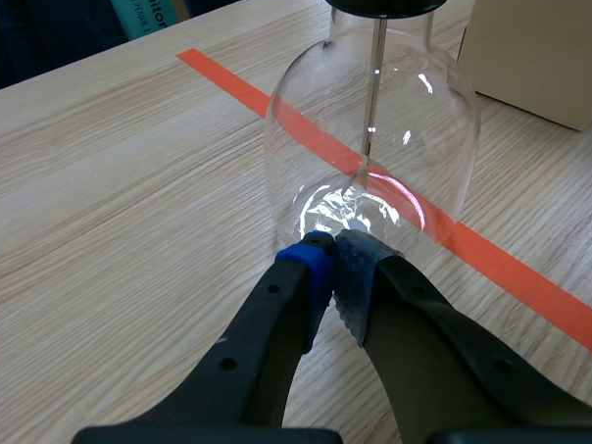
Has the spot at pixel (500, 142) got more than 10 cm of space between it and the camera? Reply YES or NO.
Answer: YES
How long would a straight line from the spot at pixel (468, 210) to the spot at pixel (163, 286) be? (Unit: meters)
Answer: 0.169
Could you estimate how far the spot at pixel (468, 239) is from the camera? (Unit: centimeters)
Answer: 19.9
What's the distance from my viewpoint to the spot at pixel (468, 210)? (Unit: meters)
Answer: 0.212
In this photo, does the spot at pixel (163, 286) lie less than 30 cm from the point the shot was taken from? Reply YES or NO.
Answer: YES
